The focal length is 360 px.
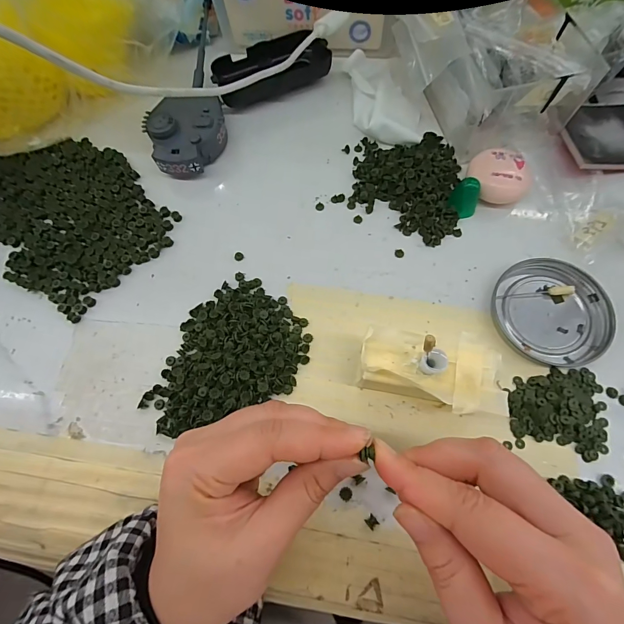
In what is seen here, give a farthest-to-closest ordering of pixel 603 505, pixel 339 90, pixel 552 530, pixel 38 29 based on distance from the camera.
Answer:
pixel 339 90 → pixel 38 29 → pixel 603 505 → pixel 552 530

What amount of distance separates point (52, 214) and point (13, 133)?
9.9 cm

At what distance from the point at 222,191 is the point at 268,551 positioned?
0.883ft

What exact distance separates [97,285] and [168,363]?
0.298ft

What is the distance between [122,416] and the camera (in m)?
0.25

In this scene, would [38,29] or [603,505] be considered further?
[38,29]

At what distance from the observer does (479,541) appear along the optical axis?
132 mm

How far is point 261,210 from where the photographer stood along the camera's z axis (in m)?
0.31

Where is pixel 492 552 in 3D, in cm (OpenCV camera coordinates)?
(6.4, 8.5, 12.9)

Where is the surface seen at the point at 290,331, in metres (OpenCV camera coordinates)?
(-0.016, 0.014, 0.263)

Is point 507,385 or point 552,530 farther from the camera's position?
point 507,385

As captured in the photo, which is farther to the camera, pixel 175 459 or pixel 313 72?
pixel 313 72

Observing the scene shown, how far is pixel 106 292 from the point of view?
28.6 cm

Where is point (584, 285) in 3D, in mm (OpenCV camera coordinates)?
(200, -20, 267)

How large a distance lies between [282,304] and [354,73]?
0.24 metres

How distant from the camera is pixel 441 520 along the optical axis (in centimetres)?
14.1

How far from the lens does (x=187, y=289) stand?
28.0cm

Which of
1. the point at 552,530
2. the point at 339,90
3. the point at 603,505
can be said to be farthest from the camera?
the point at 339,90

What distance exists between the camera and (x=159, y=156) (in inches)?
11.84

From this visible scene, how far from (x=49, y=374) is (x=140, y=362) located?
69 millimetres

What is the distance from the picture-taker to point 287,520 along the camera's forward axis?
160 millimetres

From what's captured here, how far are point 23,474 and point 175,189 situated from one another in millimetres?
238

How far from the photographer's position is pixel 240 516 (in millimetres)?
158
